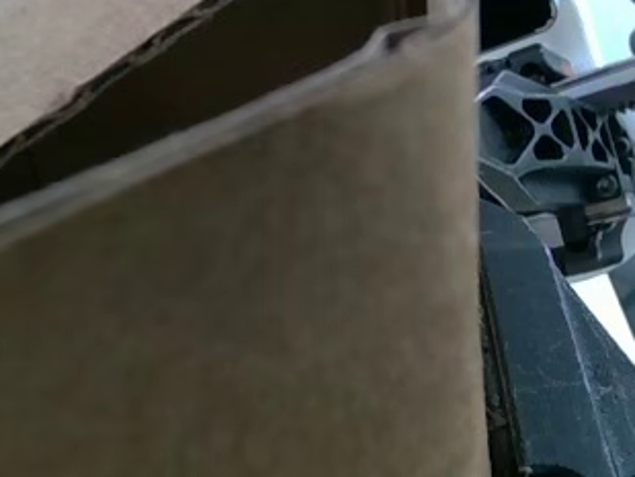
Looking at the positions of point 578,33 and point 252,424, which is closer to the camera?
point 252,424

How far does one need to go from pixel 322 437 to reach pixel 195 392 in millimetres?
13

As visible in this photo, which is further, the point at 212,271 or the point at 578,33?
the point at 578,33

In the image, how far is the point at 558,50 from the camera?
219 mm

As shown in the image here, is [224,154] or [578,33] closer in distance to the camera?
[224,154]

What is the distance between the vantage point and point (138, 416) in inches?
2.80

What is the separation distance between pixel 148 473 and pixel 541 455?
36 mm

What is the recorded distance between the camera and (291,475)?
7.7 centimetres

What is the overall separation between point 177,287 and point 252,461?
0.019 meters

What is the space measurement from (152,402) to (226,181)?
0.021m

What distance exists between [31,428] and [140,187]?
0.022 metres

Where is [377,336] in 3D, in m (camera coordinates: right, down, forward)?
(0.006, 0.009, 0.074)

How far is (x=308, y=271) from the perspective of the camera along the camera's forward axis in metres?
0.070

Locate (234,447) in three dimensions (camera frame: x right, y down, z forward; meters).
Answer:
(-0.007, 0.019, 0.075)

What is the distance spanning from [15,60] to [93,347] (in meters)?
0.026

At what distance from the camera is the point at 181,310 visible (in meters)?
0.068

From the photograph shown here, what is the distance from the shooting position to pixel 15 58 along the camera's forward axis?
0.230ft

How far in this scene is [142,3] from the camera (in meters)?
0.069

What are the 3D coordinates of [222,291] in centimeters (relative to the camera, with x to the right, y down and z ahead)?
(-0.8, 0.4, 6.9)

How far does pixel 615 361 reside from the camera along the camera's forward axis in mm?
74

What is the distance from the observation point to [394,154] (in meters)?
0.068
